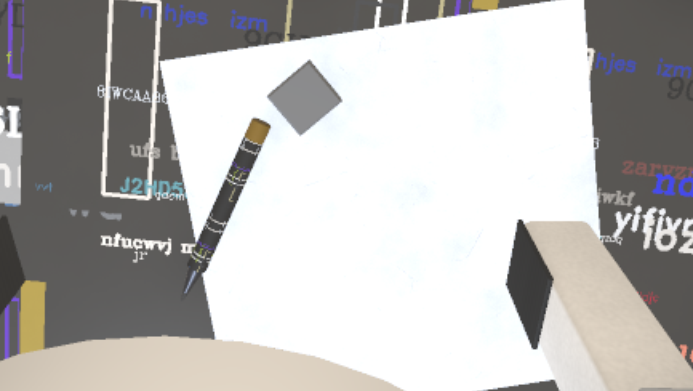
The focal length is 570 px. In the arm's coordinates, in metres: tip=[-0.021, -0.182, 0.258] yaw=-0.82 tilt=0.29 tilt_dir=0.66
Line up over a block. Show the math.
Block: at (304, 98)
Going straight down, the gripper lands at: (299, 110)
Offset right in the image ≈ 0.003 m
Offset up in the image ≈ 0.008 m
Image right, in the arm's axes = (cos(yaw), sin(yaw)) = (cos(-0.82), sin(-0.82)) = (0.682, -0.731)
Image up, in the arm's axes = (-sin(yaw), cos(yaw)) = (0.731, 0.682)
Move = offset right × image right + offset up × image up = 0.003 × (0.682, -0.731) + 0.008 × (0.731, 0.682) = (0.008, 0.003) m
New position = tip + move = (-0.021, -0.182) + (0.008, 0.003) = (-0.013, -0.179) m
Distance to move = √(0.008² + 0.003²) = 0.009 m
Lined up already (within 0.02 m)? 0.009 < 0.02, so yes
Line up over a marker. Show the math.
Marker: at (226, 202)
Going straight down, the gripper lands at: (299, 110)
Offset right in the image ≈ -0.054 m
Offset up in the image ≈ -0.069 m
Image right, in the arm's axes = (cos(yaw), sin(yaw)) = (cos(-0.82), sin(-0.82)) = (0.682, -0.731)
Image up, in the arm's axes = (-sin(yaw), cos(yaw)) = (0.731, 0.682)
Move = offset right × image right + offset up × image up = -0.054 × (0.682, -0.731) + (-0.069) × (0.731, 0.682) = (-0.087, -0.008) m
New position = tip + move = (-0.021, -0.182) + (-0.087, -0.008) = (-0.108, -0.190) m
Distance to move = √((-0.087)² + (-0.008)²) = 0.087 m
Lined up already (within 0.02 m)? 0.087 ≥ 0.02, so no
